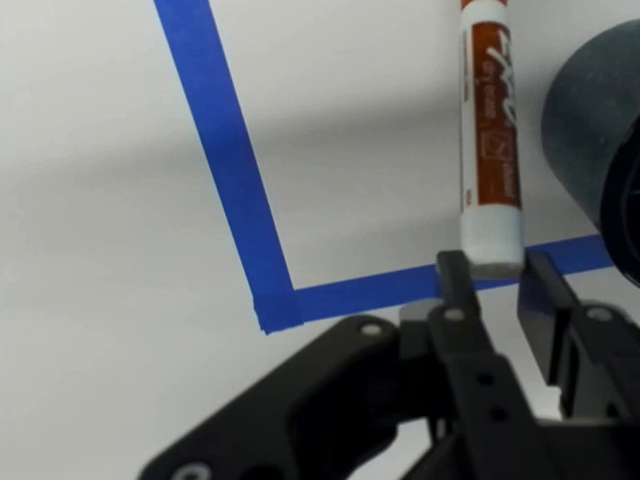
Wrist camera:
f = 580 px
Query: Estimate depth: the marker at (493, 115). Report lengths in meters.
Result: Approx. 0.179 meters.
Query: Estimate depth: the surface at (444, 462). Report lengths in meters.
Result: Approx. 0.086 meters.
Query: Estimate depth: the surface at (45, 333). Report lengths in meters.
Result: Approx. 0.353 meters.
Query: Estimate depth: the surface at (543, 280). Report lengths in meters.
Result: Approx. 0.142 meters.
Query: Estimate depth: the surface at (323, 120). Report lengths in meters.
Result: Approx. 0.285 meters.
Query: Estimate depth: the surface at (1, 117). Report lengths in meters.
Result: Approx. 0.291 meters.
